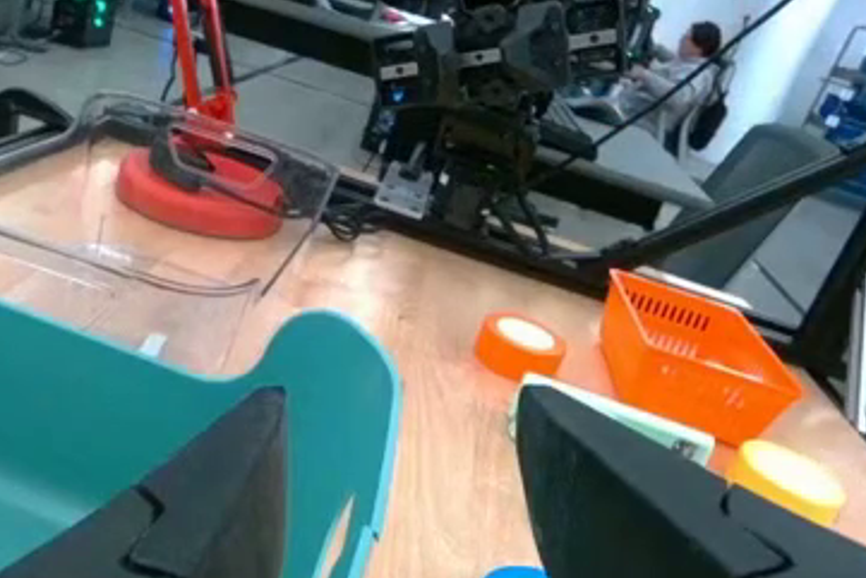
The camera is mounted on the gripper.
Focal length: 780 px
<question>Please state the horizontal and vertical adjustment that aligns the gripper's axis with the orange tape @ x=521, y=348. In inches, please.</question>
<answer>Right: 4.7 in, down: 6.8 in</answer>
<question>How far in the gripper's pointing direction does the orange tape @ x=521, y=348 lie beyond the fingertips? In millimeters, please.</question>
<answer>385 mm</answer>
